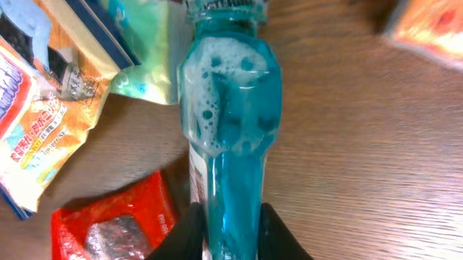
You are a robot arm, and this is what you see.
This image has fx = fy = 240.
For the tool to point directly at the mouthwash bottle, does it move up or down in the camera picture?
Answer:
up
